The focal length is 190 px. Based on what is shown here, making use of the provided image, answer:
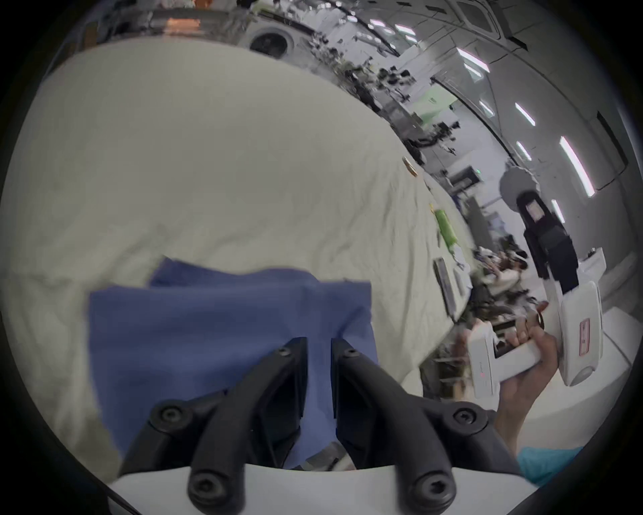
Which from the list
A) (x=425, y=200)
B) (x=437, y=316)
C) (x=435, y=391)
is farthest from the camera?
(x=435, y=391)

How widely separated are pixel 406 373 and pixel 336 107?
0.761 m

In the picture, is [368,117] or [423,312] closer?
[423,312]

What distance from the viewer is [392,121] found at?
186.69 inches

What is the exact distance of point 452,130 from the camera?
303.4 centimetres

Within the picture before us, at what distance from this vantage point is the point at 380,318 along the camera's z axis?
0.257 m

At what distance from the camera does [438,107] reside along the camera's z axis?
10.887ft

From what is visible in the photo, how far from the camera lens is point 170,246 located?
0.129m

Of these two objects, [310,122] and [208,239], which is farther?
[310,122]

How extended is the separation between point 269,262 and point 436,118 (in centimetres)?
574.9

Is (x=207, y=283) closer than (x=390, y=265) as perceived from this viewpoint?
Yes

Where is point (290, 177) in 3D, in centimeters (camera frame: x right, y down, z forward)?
(-4.3, -11.1, 24.6)

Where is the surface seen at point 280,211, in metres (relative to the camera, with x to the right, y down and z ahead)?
(-0.049, -0.054, 0.215)

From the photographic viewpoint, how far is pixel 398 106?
367.4 cm

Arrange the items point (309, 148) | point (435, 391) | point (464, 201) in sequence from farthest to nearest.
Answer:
point (464, 201) > point (435, 391) > point (309, 148)

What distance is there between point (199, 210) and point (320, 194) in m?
0.172

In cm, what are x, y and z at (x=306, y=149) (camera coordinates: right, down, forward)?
(-2.7, -19.1, 29.8)

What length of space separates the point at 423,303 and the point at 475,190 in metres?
11.849

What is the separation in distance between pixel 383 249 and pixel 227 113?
35.1 centimetres

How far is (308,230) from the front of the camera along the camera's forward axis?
23.2cm

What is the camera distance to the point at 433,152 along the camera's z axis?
3.899 meters

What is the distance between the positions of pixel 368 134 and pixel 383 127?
454mm

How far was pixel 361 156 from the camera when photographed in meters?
0.430
